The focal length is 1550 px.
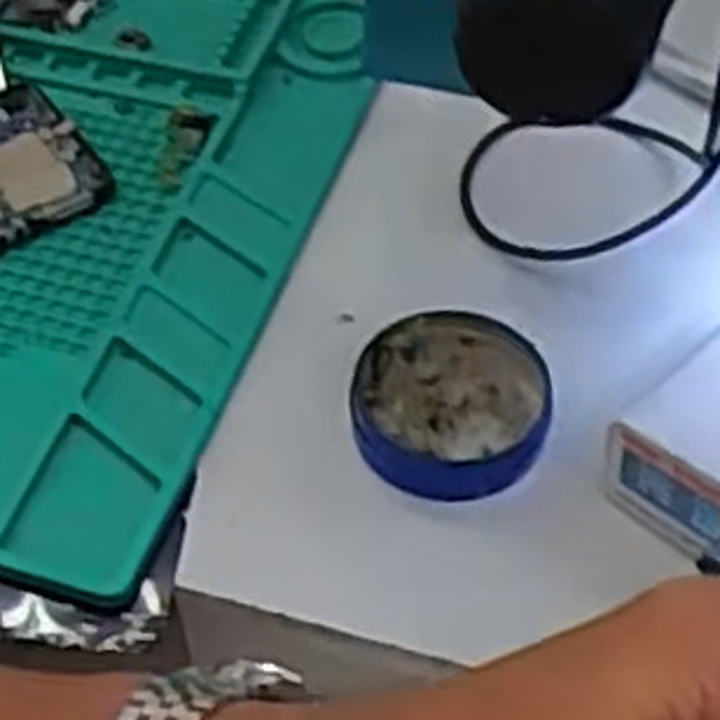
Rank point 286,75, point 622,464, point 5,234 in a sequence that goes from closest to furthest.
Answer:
1. point 622,464
2. point 5,234
3. point 286,75

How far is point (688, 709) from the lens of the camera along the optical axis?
0.940ft

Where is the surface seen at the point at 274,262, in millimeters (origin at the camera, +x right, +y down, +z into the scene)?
(-30, -34, 543)

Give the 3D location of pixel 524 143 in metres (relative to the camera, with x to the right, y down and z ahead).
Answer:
(0.060, -0.080, 0.585)

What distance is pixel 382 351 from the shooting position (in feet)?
1.644

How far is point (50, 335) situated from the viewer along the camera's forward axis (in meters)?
0.529

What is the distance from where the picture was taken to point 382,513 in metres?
0.485

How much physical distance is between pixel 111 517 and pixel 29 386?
63 mm

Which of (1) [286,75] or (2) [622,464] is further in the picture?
(1) [286,75]

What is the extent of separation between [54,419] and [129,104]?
0.159m

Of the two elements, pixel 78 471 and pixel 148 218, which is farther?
pixel 148 218

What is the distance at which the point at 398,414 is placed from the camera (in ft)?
1.619

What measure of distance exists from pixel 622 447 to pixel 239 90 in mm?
227

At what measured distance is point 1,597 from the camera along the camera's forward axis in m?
0.467

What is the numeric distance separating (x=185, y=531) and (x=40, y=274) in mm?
126

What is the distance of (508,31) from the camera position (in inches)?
14.47

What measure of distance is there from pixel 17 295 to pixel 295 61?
0.152m

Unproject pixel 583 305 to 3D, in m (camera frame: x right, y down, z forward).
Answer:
(0.075, -0.018, 0.538)

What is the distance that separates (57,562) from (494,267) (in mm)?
184

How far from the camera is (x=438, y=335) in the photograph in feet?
1.678

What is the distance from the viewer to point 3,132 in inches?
23.22

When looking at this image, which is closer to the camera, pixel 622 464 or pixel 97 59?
pixel 622 464

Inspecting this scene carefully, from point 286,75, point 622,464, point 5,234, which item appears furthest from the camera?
point 286,75
